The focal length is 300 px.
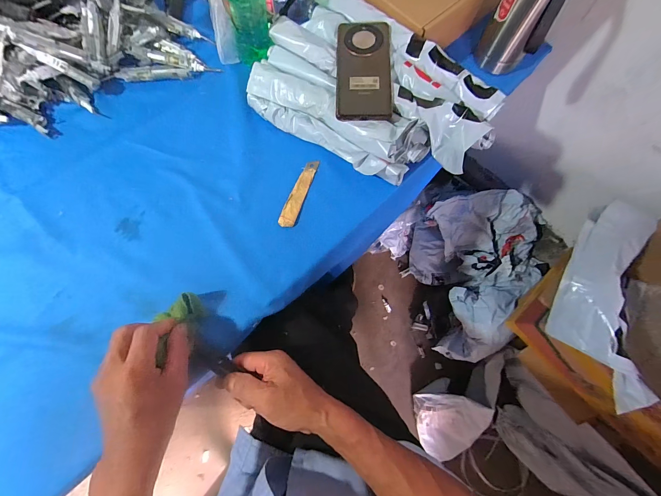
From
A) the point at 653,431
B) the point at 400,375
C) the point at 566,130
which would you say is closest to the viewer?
the point at 653,431

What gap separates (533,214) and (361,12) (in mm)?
644

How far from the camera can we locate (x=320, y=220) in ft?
1.386

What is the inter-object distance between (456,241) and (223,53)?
28.05 inches

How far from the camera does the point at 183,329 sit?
1.144 feet

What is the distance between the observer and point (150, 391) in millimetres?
284

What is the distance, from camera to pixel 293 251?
412 millimetres

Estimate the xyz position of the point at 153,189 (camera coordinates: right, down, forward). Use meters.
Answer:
(-0.257, -0.085, 0.430)

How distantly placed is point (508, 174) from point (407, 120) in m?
0.533

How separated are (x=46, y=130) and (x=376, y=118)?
494 mm

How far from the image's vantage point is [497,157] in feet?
2.541

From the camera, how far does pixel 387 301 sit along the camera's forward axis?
1014mm

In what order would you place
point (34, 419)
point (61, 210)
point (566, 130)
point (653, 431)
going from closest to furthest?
point (34, 419) < point (61, 210) < point (653, 431) < point (566, 130)

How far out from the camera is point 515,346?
31.24 inches

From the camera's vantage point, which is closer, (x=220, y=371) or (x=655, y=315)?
(x=220, y=371)

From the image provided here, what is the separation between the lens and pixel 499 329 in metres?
0.765

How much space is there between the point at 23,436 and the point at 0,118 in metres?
0.449

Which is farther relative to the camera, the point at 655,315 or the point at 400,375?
the point at 400,375

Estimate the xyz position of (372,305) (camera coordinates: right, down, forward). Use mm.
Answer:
(142, 194, 1003)

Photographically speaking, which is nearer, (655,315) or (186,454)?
(655,315)

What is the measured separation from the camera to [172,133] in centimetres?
46.1

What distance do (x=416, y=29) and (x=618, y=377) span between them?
59.8 cm

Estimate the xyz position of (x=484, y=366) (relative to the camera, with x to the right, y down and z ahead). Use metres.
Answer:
(0.428, 0.331, 0.825)
